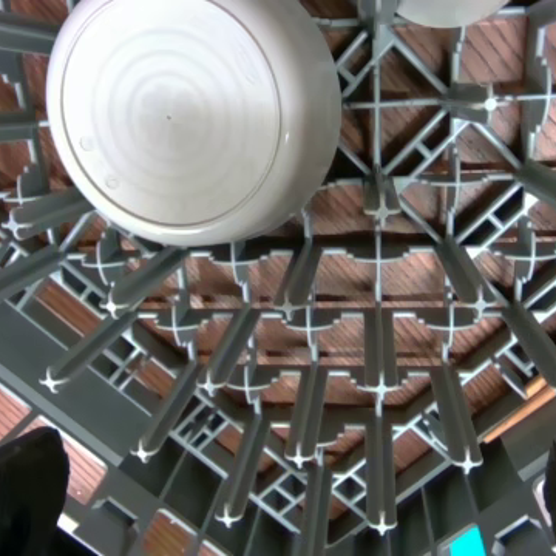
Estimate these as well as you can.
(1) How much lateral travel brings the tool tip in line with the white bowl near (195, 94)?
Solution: Left by 39 millimeters
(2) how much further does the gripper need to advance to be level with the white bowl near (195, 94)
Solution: 113 millimeters
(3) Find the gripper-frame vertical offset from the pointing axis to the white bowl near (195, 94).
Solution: Up by 53 millimeters
